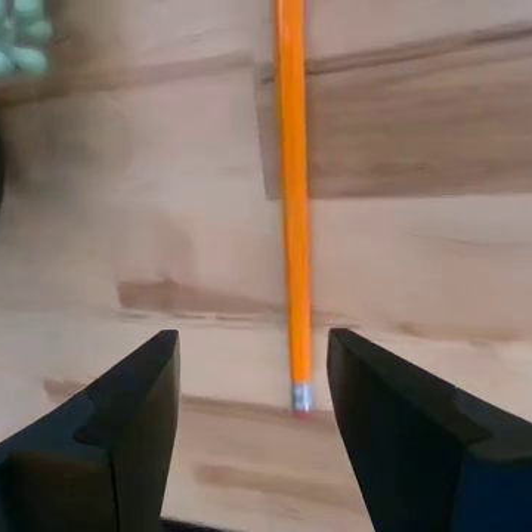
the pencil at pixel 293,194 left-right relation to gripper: right
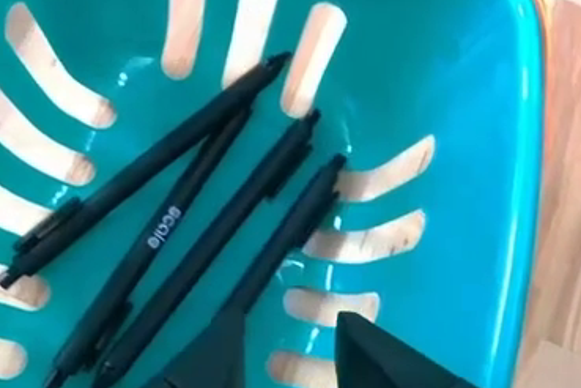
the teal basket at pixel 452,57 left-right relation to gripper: right
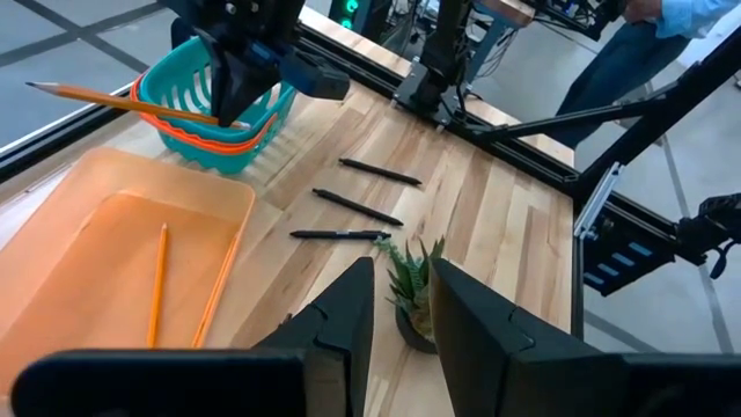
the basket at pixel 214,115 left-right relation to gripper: left
